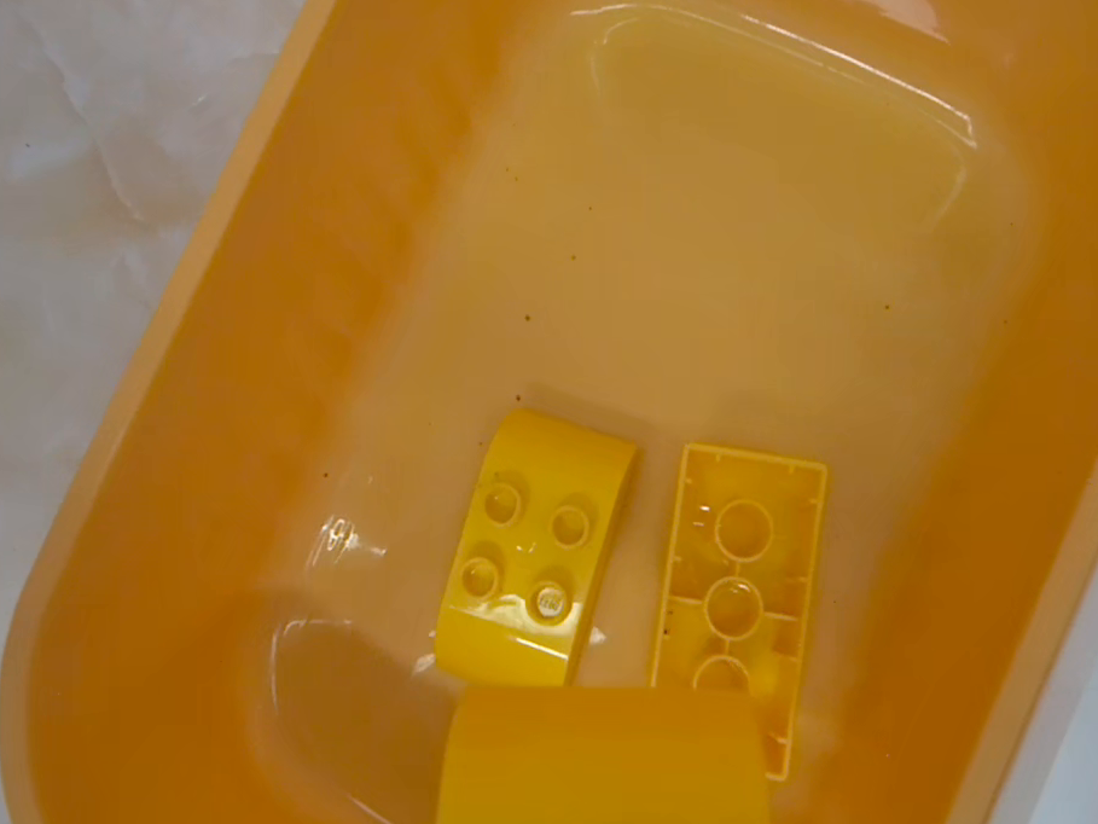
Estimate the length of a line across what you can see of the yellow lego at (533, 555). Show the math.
True size ≈ 3.3 cm
Opposite edges: (461, 535), (601, 574)
Size in pixels = √((601 − 461)² + (574 − 535)²) = 145 px
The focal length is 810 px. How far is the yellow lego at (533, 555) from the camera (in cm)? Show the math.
Depth = focal length × true size / size in pixels = 810 × 3.3 / 145 = 18.4 cm
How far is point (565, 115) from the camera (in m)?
0.212
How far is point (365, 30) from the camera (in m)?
0.160
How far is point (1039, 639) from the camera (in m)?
0.130
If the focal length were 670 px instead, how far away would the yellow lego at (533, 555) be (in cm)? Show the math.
Depth = focal length × true size / size in pixels = 670 × 3.3 / 145 = 15.2 cm
